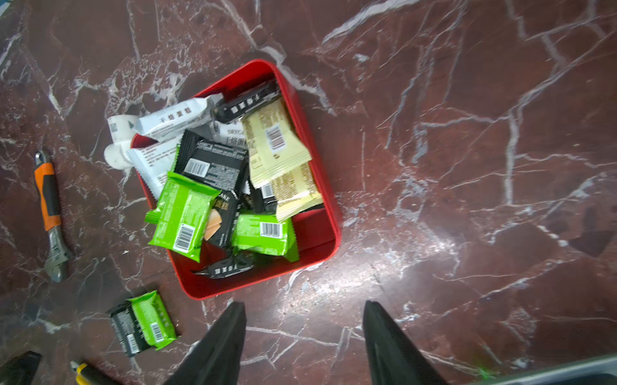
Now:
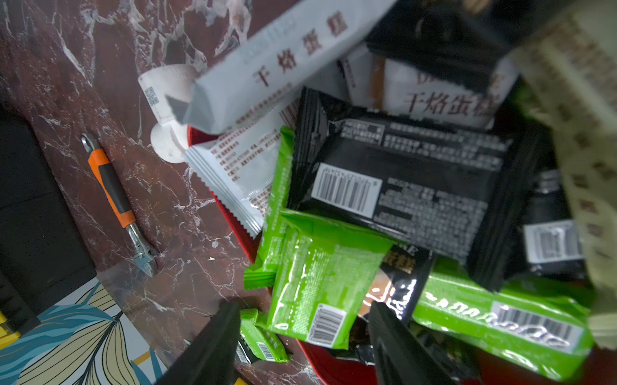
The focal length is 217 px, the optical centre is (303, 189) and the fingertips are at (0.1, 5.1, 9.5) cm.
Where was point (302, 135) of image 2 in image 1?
[184, 147]
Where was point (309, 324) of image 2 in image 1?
[175, 236]
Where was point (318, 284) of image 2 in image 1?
[181, 210]
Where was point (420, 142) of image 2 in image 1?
[222, 150]
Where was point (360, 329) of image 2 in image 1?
[208, 256]
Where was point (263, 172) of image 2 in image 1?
[166, 165]
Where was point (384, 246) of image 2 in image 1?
[211, 192]
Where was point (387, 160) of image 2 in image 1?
[212, 156]
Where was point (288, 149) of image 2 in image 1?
[178, 153]
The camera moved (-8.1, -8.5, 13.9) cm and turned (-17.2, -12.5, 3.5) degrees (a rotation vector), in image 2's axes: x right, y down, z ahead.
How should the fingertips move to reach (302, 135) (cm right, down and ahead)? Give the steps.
In image 1: (184, 147)
Lens distortion: small
Without the rotation = (184, 147) rotated by (17.2, 12.5, -3.5) degrees = (227, 87)
Disparity in x = 227 - 302 = -75 px
Pixels from centre = 227 - 303 = -76 px
Depth = (focal length × move right - pixels from centre × move ahead) / disparity = (217 × (-8.1) - (-76) × 13.9) / (-75) = (-1757.7 - (-1056.4)) / (-75) = -701.3 / (-75) = 9.4 cm
Right of the camera ≈ 0.0 cm
Down from the camera ≈ -2.1 cm
Offset = (right, down, depth) - fingertips = (0.0, -2.1, 9.4) - (0.1, 5.1, 9.5) = (-0.1, -7.2, -0.1) cm
Would closing now pinch that exact spot? no
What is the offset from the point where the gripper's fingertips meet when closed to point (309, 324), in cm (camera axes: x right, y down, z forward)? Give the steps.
In image 1: (175, 236)
Lens distortion: small
Without the rotation = (175, 236) rotated by (17.2, 12.5, -3.5) degrees = (235, 174)
Disparity in y = 174 - 324 = -150 px
Pixels from centre = 174 - 189 = -15 px
Depth = (focal length × move down - pixels from centre × move ahead) / disparity = (217 × (-8.5) - (-15) × 13.9) / (-150) = (-1844.5 - (-208.5)) / (-150) = -1636 / (-150) = 10.9 cm
Right of the camera ≈ 0.3 cm
Down from the camera ≈ 6.4 cm
Offset = (right, down, depth) - fingertips = (0.3, 6.4, 10.9) - (0.1, 5.1, 9.5) = (0.2, 1.3, 1.4) cm
Would closing now pinch that exact spot? maybe
